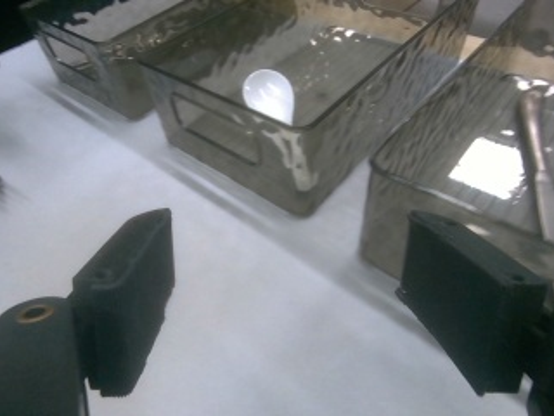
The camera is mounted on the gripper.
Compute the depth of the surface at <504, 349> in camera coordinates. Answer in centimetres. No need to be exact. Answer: 7
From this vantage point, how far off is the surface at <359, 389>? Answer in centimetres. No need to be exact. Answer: 19
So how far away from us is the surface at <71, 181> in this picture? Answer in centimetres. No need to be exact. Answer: 30
